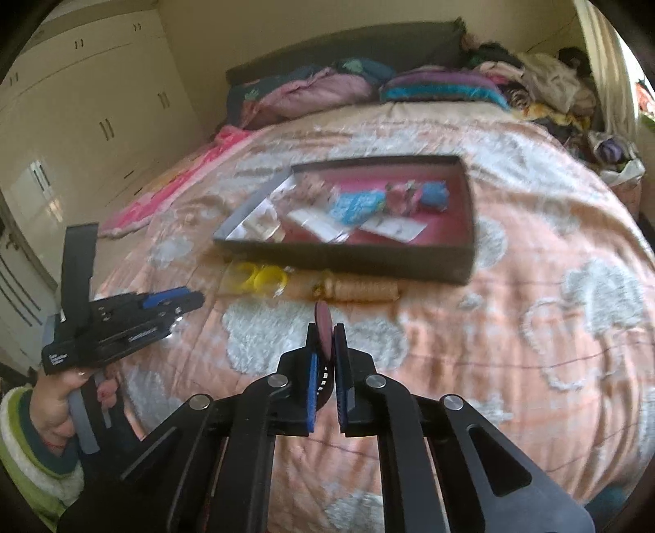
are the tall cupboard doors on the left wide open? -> no, they're shut
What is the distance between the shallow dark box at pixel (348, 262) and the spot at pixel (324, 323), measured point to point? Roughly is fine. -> 13 cm
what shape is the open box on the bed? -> rectangular, with low sides
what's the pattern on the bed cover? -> It has pale grey floral-looking patches over a peach background.
